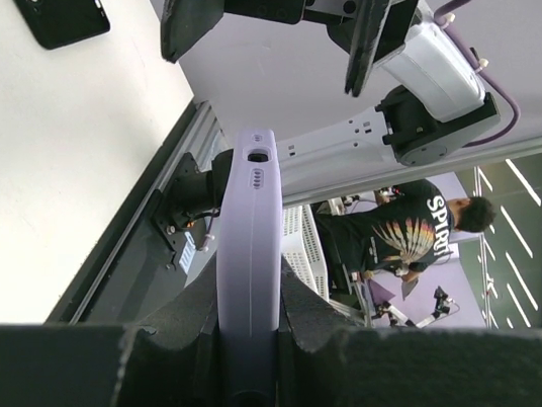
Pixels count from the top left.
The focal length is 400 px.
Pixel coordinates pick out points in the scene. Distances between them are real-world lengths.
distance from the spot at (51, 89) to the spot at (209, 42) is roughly 42 centimeters
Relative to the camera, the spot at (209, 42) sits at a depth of 78 centimeters.
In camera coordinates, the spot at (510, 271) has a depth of 422 centimeters.
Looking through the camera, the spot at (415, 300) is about 375 centimeters away.
